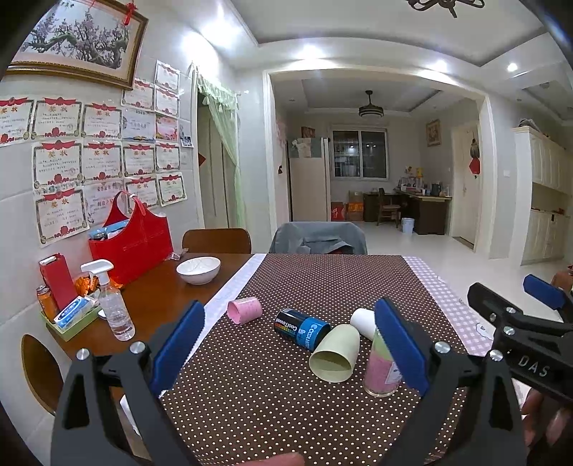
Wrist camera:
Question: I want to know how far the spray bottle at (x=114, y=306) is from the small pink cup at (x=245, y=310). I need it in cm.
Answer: 31.4 cm

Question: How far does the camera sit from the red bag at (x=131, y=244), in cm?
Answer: 69.8 cm

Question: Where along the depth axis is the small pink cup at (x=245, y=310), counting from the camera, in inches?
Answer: 17.8 in

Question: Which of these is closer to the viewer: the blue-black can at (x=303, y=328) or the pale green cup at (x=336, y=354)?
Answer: the pale green cup

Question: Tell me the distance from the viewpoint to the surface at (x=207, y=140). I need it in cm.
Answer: 208.9 cm

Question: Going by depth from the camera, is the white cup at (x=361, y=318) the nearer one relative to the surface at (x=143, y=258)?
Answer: yes

